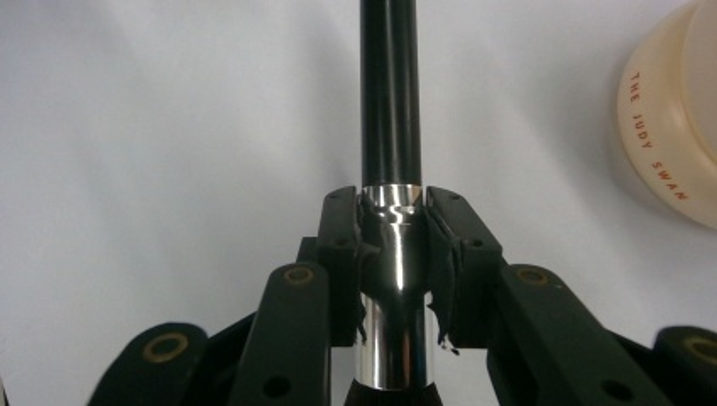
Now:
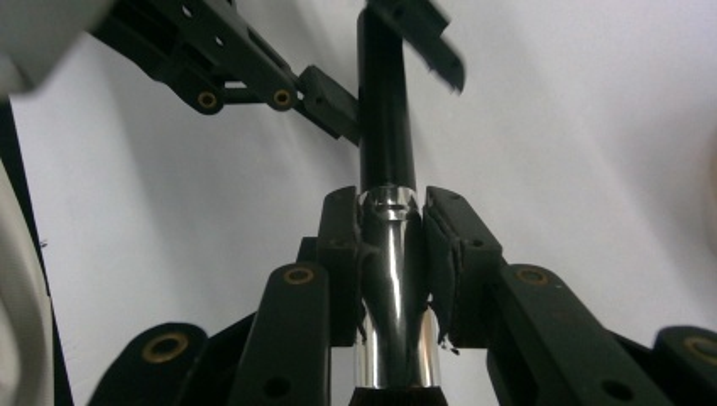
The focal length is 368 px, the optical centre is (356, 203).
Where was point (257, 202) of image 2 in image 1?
[183, 176]
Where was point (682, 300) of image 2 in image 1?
[593, 231]
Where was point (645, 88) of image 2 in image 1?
[548, 36]
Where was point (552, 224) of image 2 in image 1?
[470, 171]
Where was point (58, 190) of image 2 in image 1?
out of view
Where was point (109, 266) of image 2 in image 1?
[35, 255]
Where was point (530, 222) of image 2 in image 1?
[449, 171]
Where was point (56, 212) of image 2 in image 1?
out of view
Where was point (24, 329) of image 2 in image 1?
out of view
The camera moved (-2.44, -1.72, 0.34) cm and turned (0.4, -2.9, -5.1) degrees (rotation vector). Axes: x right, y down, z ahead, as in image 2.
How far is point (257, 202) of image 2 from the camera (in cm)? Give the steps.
In image 1: (183, 176)
Lens distortion: small
Corrected for the turn = (183, 176) rotated by (-0.4, 2.9, 5.1) degrees = (208, 165)
Disparity in x = 208 - 257 = -49 px
Pixels from centre = 208 - 356 = -148 px
Depth = (focal length · move right - pixels from centre · move ahead) / disparity = (368 · (-2.44) - (-148) · 0.34) / (-49) = (-897.92 - (-50.32)) / (-49) = -847.6 / (-49) = 17.3 cm
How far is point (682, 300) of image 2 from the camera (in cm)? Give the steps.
In image 1: (593, 231)
Lens distortion: small
Corrected for the turn = (593, 231) rotated by (-0.4, 2.9, 5.1) degrees = (617, 257)
Disparity in x = 617 - 682 = -65 px
Pixels from centre = 617 - 356 = 261 px
Depth = (focal length · move right - pixels from centre · move ahead) / disparity = (368 · (-2.44) - 261 · 0.34) / (-65) = (-897.92 - 88.74) / (-65) = -986.66 / (-65) = 15.2 cm
